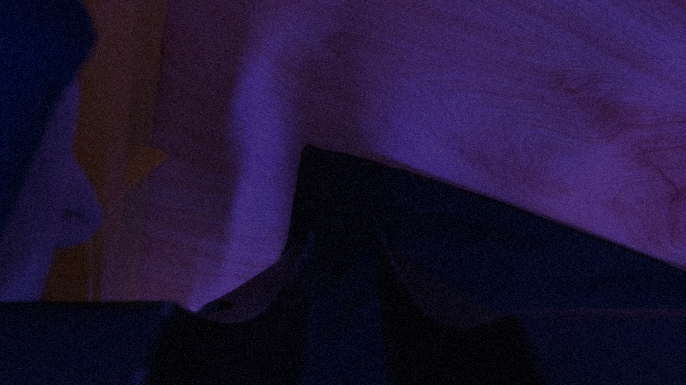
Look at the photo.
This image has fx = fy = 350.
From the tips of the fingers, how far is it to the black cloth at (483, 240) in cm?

about 6.4 centimeters

